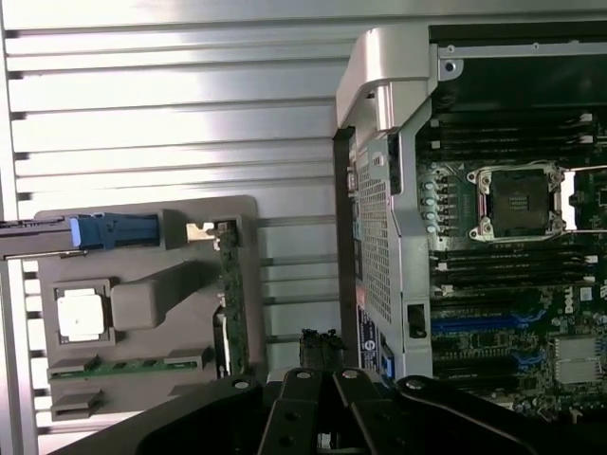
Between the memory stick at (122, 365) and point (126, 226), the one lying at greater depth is the memory stick at (122, 365).
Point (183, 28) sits 14.5 inches from the camera.
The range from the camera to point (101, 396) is 14.5 inches.
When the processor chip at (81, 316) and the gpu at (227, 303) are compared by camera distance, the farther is the processor chip.
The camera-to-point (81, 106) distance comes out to 14.6 inches.
